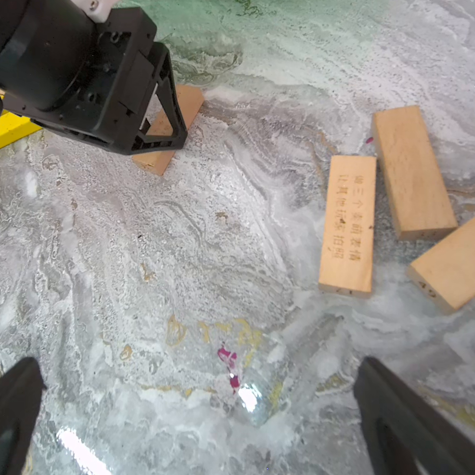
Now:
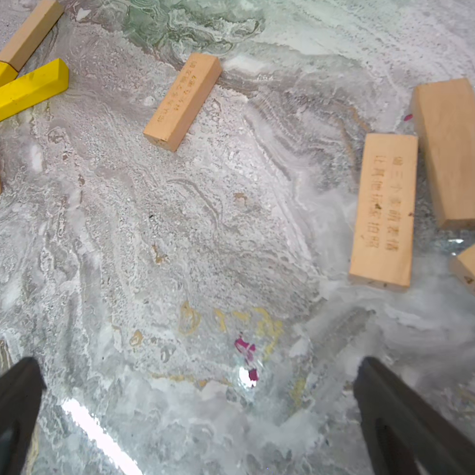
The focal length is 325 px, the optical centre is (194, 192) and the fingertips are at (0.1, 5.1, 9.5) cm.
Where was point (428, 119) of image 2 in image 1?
[384, 142]
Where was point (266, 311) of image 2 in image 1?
[246, 321]
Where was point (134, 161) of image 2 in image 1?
[124, 185]
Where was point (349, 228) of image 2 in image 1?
[319, 241]
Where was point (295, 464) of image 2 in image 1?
[274, 463]
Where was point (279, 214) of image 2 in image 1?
[256, 231]
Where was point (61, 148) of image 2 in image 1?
[55, 174]
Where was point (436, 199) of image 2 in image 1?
[394, 213]
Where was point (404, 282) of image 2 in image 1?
[366, 288]
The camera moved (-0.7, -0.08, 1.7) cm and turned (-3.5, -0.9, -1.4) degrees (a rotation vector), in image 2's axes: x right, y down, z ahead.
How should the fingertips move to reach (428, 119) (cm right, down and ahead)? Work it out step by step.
In image 1: (384, 142)
Lens distortion: small
Without the rotation = (384, 142) rotated by (3.5, 0.9, 1.4) degrees = (395, 126)
Disparity in x = 395 - 428 = -33 px
Pixels from centre = 395 - 194 = 201 px
Depth = (focal length · move right - pixels from centre · move ahead) / disparity = (325 · (-0.7) - 201 · 1.7) / (-33) = (-227.5 - 341.7) / (-33) = -569.2 / (-33) = 17.2 cm
Right of the camera ≈ 12.4 cm
Down from the camera ≈ -3.6 cm
Offset = (right, down, depth) - fingertips = (12.4, -3.6, 17.2) - (0.1, 5.1, 9.5) = (12.3, -8.7, 7.7) cm
If I closed now, would that point be between the fingertips? no
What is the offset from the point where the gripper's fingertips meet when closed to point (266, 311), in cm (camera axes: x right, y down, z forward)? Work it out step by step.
In image 1: (246, 321)
Lens distortion: small
Without the rotation = (246, 321) rotated by (3.5, 0.9, 1.4) degrees = (247, 300)
Disparity in x = 247 - 266 = -19 px
Pixels from centre = 247 - 194 = 53 px
Depth = (focal length · move right - pixels from centre · move ahead) / disparity = (325 · (-0.7) - 53 · 1.7) / (-19) = (-227.5 - 90.1) / (-19) = -317.6 / (-19) = 16.7 cm
Right of the camera ≈ 3.7 cm
Down from the camera ≈ 5.7 cm
Offset = (right, down, depth) - fingertips = (3.7, 5.7, 16.7) - (0.1, 5.1, 9.5) = (3.6, 0.6, 7.2) cm
If I closed now, would that point be between the fingertips? no
